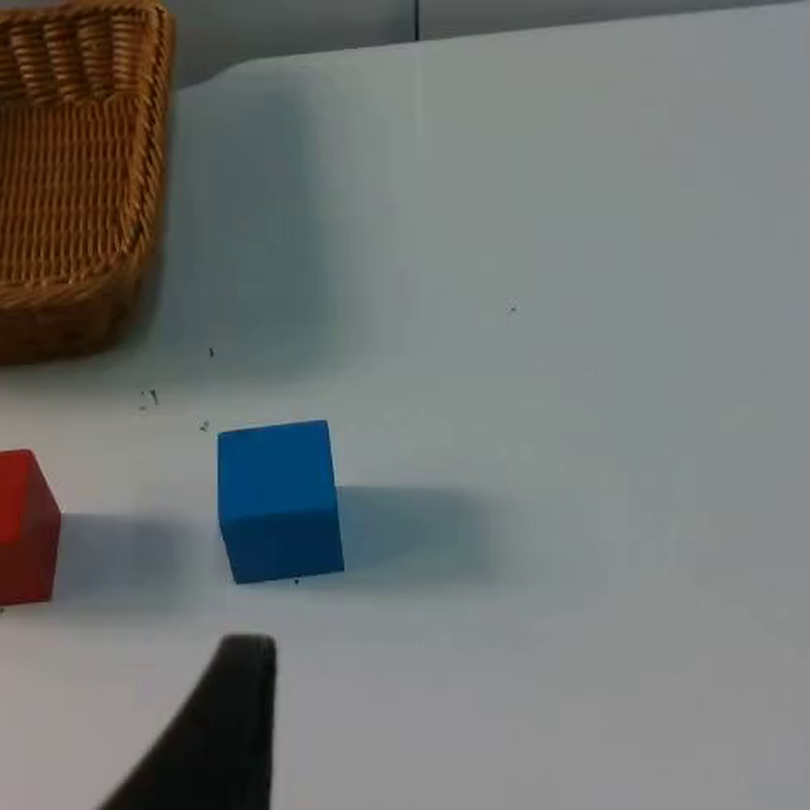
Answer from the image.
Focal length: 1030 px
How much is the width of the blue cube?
5.0cm
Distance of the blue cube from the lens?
43.4cm
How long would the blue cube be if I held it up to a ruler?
7.0cm
